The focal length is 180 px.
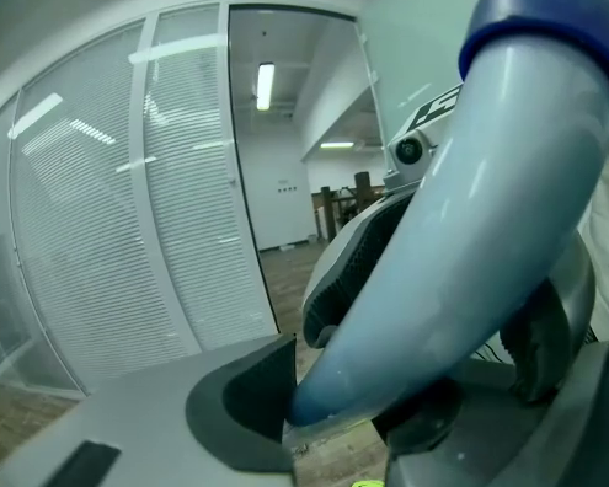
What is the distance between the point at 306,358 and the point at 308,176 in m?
4.583

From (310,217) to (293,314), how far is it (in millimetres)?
3459

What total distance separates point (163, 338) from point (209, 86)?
1.370 meters

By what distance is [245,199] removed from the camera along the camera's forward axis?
2.939 feet

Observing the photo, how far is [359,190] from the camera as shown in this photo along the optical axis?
234.1cm

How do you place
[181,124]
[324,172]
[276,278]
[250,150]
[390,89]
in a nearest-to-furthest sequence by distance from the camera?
[181,124] < [390,89] < [276,278] < [250,150] < [324,172]

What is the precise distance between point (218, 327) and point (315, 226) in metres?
4.325

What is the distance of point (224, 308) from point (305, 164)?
14.825 feet

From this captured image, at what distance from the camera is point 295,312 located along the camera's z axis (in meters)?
1.900

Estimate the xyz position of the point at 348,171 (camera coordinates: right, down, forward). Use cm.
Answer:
(129.9, -215.8, 522.5)

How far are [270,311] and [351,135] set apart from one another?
5605 mm

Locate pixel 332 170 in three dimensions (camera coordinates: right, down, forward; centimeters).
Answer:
(79.3, -211.3, 508.6)

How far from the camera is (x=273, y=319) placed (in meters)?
1.019

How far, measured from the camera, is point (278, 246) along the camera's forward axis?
4.849 metres

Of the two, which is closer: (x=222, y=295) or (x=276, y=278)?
(x=222, y=295)

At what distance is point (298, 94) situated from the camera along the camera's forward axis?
356.9cm

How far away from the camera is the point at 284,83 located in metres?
3.123

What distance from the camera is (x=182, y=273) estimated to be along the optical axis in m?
0.858

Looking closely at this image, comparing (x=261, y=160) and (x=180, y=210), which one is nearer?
(x=180, y=210)

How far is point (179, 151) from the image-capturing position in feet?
2.495

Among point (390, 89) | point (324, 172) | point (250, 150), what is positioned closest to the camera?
point (390, 89)

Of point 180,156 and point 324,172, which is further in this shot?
point 324,172

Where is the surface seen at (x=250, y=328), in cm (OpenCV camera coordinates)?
(-31.4, 48.6, 99.6)
